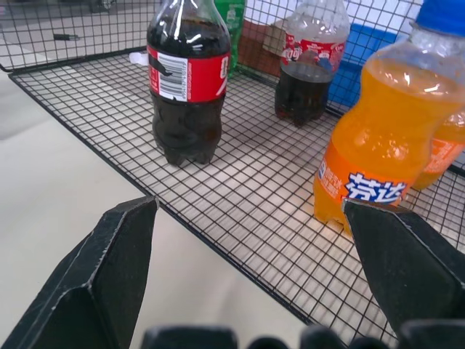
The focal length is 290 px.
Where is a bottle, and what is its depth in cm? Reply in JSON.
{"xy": [187, 36], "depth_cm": 20.4}
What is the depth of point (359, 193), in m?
0.209
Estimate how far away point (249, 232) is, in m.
0.222
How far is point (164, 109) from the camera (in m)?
0.232
